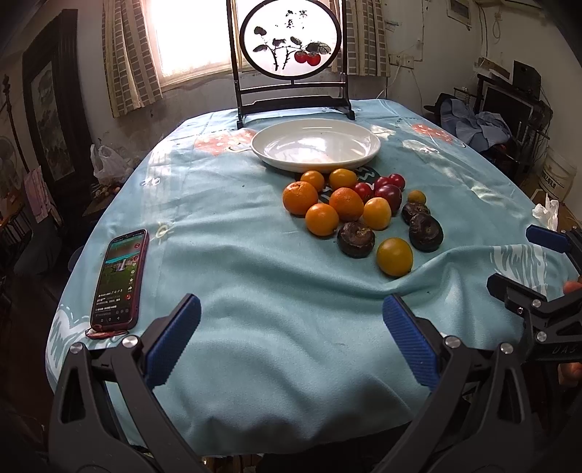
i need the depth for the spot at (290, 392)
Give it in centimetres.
around 13.1 centimetres
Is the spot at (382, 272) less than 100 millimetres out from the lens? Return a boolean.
false
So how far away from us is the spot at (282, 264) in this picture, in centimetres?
around 22.5 centimetres
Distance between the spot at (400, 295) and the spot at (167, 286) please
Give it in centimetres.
around 24.7 centimetres
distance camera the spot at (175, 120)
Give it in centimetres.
around 111.8 centimetres
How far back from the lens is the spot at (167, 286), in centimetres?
around 22.2 centimetres
